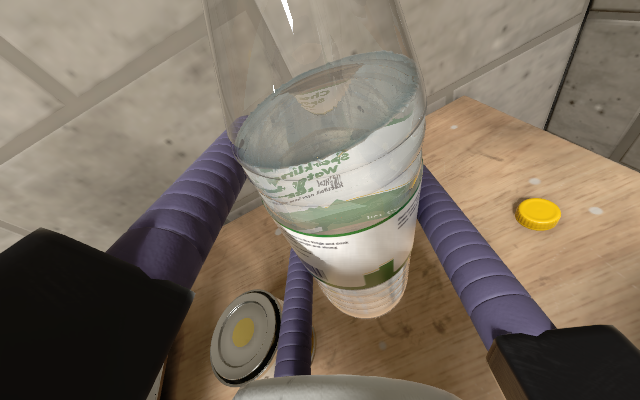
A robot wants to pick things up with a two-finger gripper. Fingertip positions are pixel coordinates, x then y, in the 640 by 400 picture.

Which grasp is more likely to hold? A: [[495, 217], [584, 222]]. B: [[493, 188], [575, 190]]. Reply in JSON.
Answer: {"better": "A", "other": "misses"}

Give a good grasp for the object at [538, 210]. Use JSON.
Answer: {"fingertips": [[502, 206], [574, 227]]}

